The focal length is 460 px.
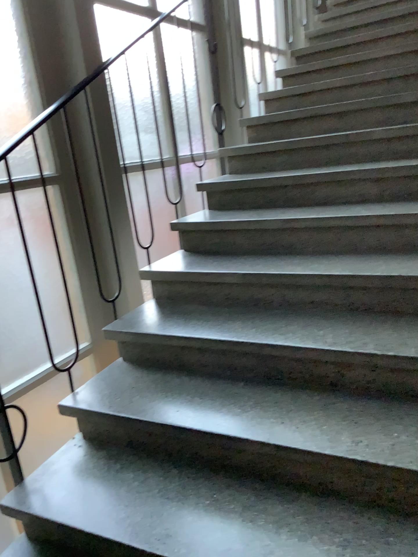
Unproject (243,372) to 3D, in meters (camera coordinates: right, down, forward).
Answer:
(0.13, 0.36, 1.66)

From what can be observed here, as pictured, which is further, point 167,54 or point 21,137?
point 167,54

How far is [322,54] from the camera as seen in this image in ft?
11.3

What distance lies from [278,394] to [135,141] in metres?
1.39

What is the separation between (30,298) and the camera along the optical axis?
80.9 inches

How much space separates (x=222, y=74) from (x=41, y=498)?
7.91 feet

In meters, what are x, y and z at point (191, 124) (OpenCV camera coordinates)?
(-0.09, -0.82, 2.55)

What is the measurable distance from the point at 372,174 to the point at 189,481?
1579mm

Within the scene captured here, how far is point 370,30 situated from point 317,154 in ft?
4.65

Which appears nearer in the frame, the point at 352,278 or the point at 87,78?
the point at 352,278

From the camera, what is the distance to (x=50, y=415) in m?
2.16

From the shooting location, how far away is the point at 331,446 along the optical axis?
125 cm

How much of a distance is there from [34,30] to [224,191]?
1.15m

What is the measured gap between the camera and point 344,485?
1265 millimetres

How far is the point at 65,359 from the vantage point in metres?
2.22

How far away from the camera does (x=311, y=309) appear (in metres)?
1.79

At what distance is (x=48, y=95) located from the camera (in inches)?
82.8

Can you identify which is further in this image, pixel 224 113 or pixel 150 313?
pixel 224 113

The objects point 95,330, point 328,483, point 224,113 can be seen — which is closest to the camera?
point 328,483

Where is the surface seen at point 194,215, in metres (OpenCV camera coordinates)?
(-0.08, -0.31, 2.54)

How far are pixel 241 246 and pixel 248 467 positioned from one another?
1.09 m

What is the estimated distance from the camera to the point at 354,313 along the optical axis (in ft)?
5.61

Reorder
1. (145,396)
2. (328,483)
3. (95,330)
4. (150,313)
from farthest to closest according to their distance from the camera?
(95,330) → (150,313) → (145,396) → (328,483)
